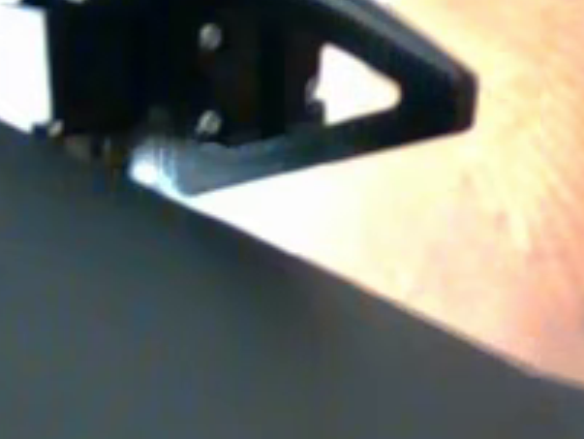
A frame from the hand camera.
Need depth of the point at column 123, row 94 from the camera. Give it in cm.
25.4 cm
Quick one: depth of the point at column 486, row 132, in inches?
23.3 in
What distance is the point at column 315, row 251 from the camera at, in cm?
92.7 cm
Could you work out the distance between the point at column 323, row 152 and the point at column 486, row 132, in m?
0.375 m
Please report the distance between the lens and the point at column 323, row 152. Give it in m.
0.237 m
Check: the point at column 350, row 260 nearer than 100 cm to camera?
Yes
